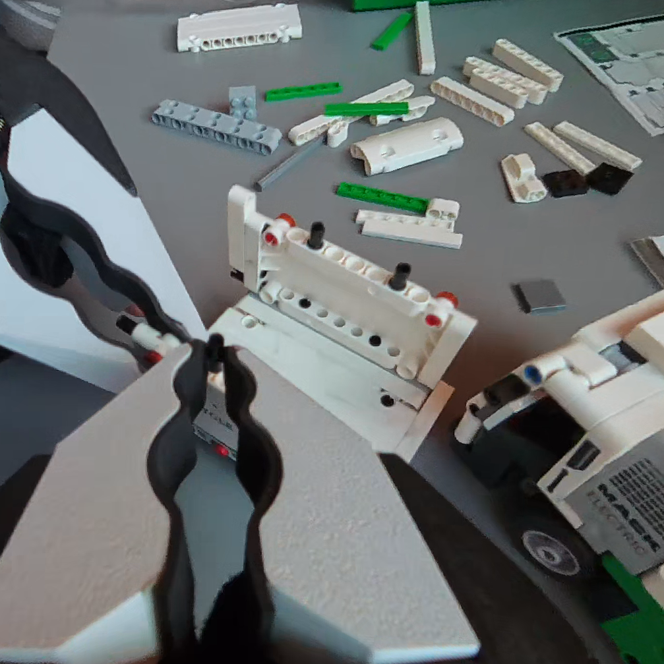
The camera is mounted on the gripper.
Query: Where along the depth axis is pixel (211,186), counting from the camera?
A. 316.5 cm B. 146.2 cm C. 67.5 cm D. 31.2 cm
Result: D
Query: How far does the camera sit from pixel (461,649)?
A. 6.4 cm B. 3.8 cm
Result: A
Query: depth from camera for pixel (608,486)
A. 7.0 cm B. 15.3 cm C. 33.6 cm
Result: B
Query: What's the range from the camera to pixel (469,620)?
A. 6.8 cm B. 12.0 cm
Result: A
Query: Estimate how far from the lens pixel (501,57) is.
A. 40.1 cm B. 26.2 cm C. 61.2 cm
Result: A
